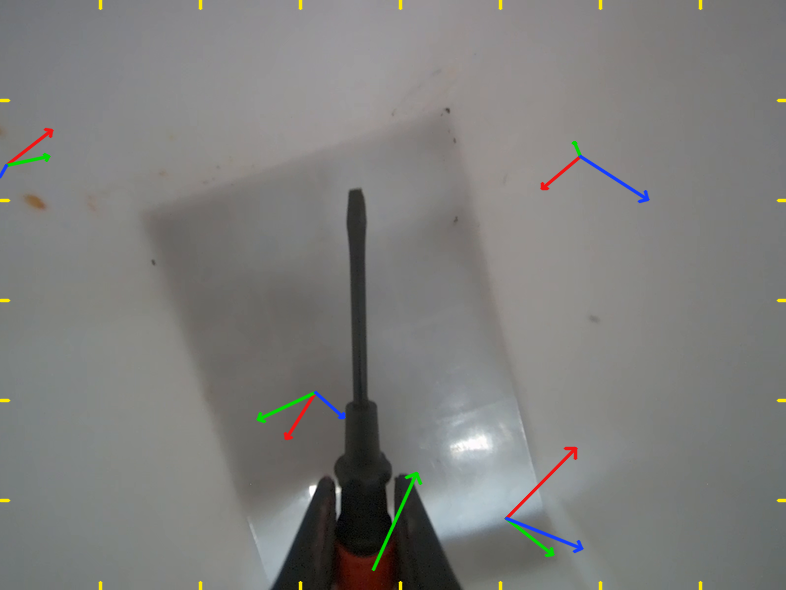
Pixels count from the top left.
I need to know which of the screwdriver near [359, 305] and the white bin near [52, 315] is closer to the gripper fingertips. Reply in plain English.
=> The closer one is the screwdriver.
